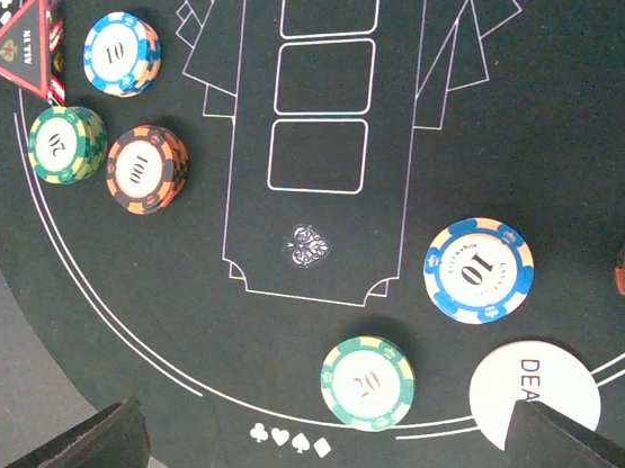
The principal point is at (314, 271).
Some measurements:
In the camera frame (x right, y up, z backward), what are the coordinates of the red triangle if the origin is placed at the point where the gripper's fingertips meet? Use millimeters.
-152, 132, -143

